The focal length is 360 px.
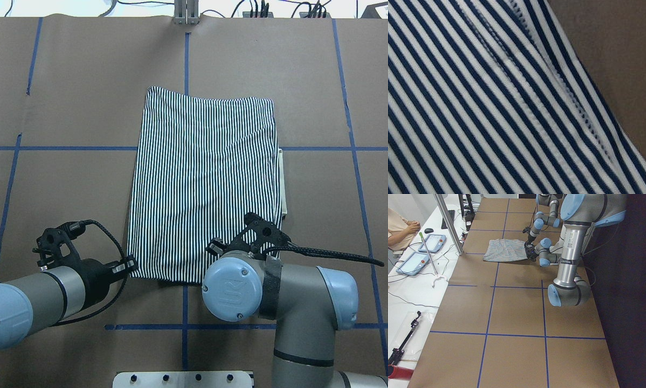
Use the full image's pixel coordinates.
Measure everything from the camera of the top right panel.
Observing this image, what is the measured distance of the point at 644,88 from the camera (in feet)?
0.609

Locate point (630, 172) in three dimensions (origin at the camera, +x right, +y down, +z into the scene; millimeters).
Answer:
(51, 34, 172)

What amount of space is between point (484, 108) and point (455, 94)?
0.053 ft

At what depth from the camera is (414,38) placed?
183 mm

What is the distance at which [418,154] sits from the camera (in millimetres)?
166

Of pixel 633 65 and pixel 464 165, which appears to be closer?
pixel 464 165

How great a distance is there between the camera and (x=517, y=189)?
0.164 meters

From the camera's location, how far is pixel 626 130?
0.586 feet

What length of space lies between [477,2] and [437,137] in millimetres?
73

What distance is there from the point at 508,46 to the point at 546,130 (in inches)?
1.80

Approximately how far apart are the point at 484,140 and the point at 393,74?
0.057 m

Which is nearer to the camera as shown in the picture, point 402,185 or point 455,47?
point 402,185

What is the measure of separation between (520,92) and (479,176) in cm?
4.4

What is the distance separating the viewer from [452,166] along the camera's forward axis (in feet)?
0.543

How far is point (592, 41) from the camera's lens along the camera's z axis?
190 millimetres

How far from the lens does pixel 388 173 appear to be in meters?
0.164

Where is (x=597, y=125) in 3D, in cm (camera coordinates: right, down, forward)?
(3.8, 1.3, 17.6)

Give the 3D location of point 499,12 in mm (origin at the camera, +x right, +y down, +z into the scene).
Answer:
(-9, -44, 184)

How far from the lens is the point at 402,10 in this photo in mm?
186

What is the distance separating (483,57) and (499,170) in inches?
2.20
